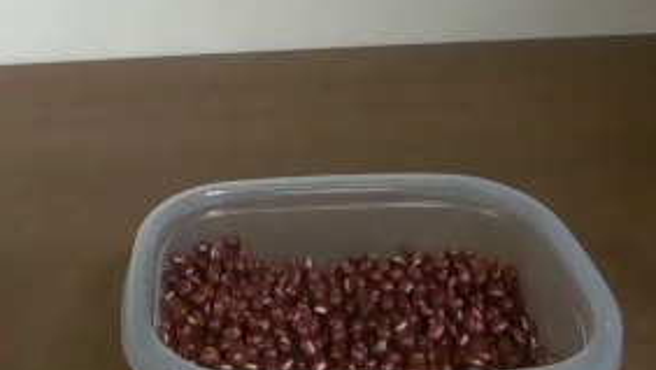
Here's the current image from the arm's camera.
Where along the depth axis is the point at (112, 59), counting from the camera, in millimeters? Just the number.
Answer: 607
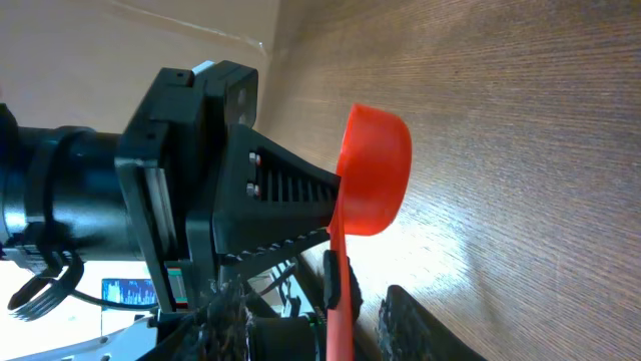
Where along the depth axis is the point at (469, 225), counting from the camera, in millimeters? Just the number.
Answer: 213
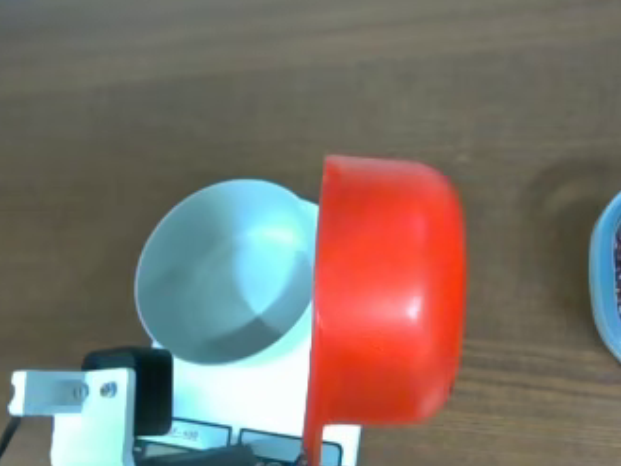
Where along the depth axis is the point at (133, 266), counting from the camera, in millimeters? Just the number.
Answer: 493
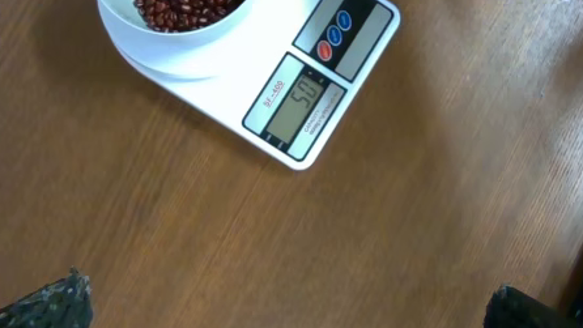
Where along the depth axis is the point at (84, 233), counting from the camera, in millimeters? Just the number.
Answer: 340
